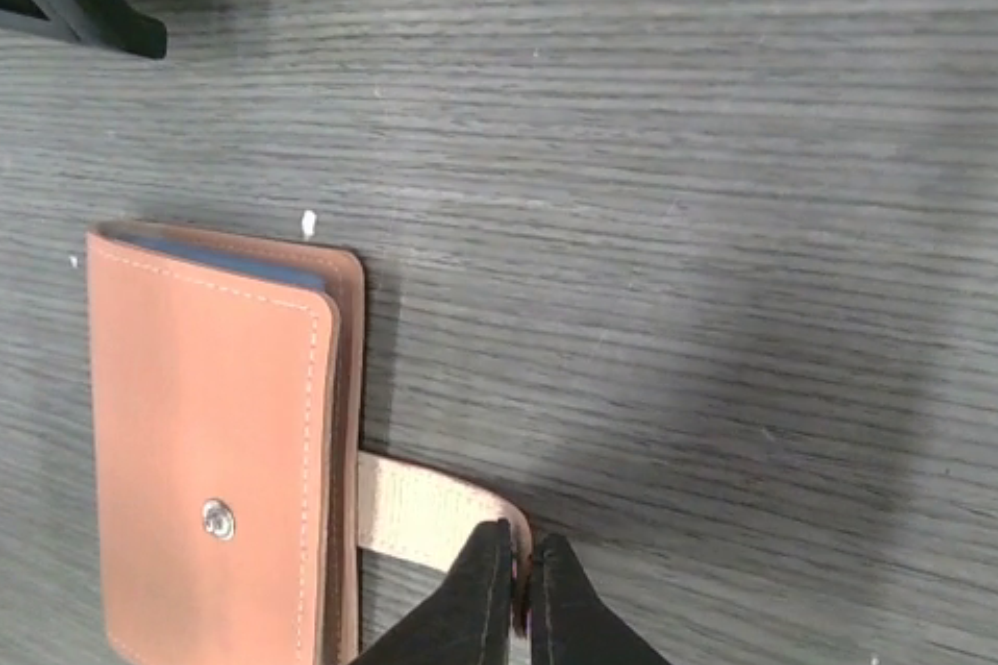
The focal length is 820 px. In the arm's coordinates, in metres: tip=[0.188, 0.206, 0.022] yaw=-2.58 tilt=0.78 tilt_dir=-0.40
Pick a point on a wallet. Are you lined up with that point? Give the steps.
Wallet: pixel (244, 497)
Where the gripper would land if lowered straight down: (540, 535)
Gap right in the image ≈ -0.062 m
Gap up in the image ≈ 0.003 m
Image right, in the arm's axes = (cos(yaw), sin(yaw)) = (cos(-2.58), sin(-2.58)) = (-0.846, -0.533)
Image up, in the arm's axes = (-sin(yaw), cos(yaw)) = (0.533, -0.846)
Move = gap right * image right + gap up * image up = -0.062 * (-0.846, -0.533) + 0.003 * (0.533, -0.846) = (0.054, 0.031) m
Goal = tip + move = (0.188, 0.206) + (0.054, 0.031) = (0.242, 0.237) m
Length of the move = sqrt(0.054^2 + 0.031^2) = 0.062 m
Lined up (within 0.02 m)? 0.062 >= 0.02, so no
